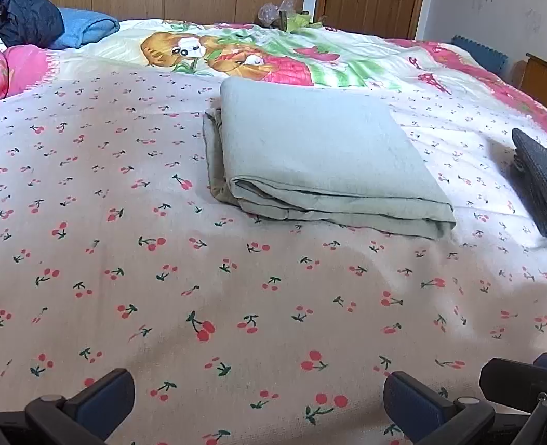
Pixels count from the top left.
- the surface at (256,7) to the surface at (2,191) depth separation: 175.8 centimeters
- the surface at (517,209) to the surface at (344,179) depth separation: 10.3 centimeters
- sensor-to-surface at (296,144) distance: 33.1 centimeters
- the surface at (373,166) observed depth: 32.8 centimeters
- distance from the surface at (256,7) to the surface at (214,212): 217.7 centimeters
